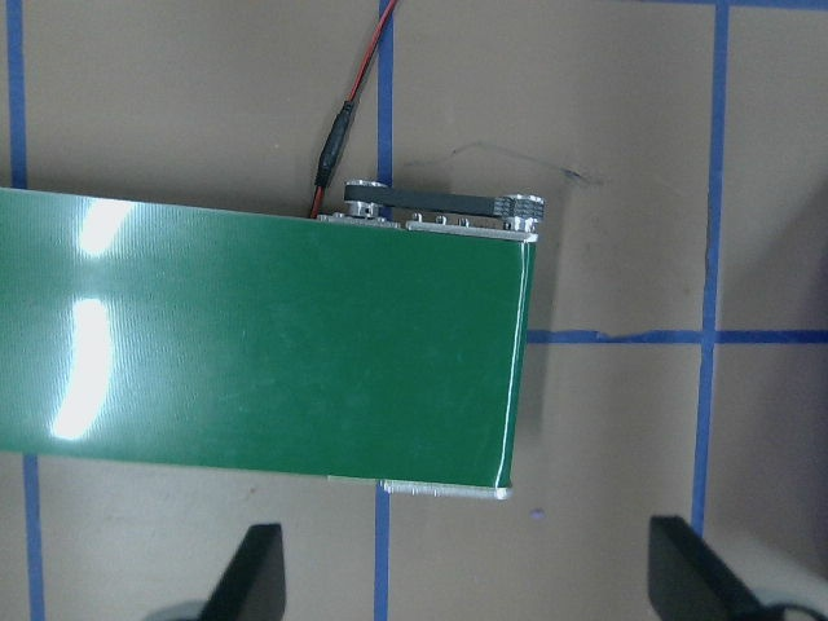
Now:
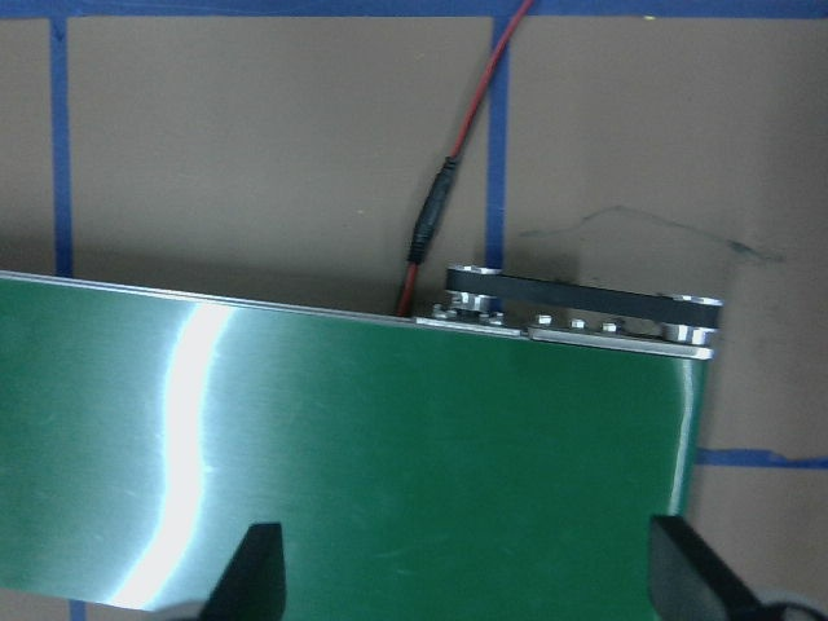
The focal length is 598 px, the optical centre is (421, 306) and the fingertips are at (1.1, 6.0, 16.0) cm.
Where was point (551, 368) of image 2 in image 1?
[422, 251]
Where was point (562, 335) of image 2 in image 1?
[429, 226]
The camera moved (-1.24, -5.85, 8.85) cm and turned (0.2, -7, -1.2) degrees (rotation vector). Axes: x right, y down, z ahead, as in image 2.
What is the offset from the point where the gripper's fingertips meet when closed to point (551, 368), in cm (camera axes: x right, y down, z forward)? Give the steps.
In image 1: (422, 251)
Lens distortion: small
With the camera's turn undone = (422, 251) rotated by (-0.2, 7, 1.2) degrees = (497, 253)
Parallax in y = 253 - 368 = -115 px
Pixels from centre = 253 - 306 = -53 px
Depth = (focal length * move down - pixels from centre * move ahead) / parallax = (598 * (-5.85) - (-53) * 8.85) / (-115) = (-3498.3 - (-469.05)) / (-115) = -3029.25 / (-115) = 26.3 cm
Right of the camera = (x - centre x) * depth / focal length = (551 - 421) * 26.3 / 598 = 5.7 cm
Down from the camera = (y - centre y) * depth / focal length = (368 - 306) * 26.3 / 598 = 2.7 cm
Offset = (right, down, depth) - fingertips = (5.7, 2.7, 26.3) - (1.1, 6.0, 16.0) = (4.6, -3.3, 10.3) cm
Between the fingers? no
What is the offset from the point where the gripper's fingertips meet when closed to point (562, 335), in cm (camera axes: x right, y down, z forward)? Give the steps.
In image 1: (429, 226)
Lens distortion: small
With the camera's turn undone = (429, 226) rotated by (-0.2, 7, 1.2) degrees = (504, 228)
Parallax in y = 228 - 335 = -107 px
Pixels from centre = 228 - 306 = -78 px
Depth = (focal length * move down - pixels from centre * move ahead) / parallax = (598 * (-5.85) - (-78) * 8.85) / (-107) = (-3498.3 - (-690.3)) / (-107) = -2808 / (-107) = 26.2 cm
Right of the camera = (x - centre x) * depth / focal length = (562 - 421) * 26.2 / 598 = 6.2 cm
Down from the camera = (y - centre y) * depth / focal length = (335 - 306) * 26.2 / 598 = 1.3 cm
Offset = (right, down, depth) - fingertips = (6.2, 1.3, 26.2) - (1.1, 6.0, 16.0) = (5.1, -4.7, 10.2) cm
Between the fingers? no
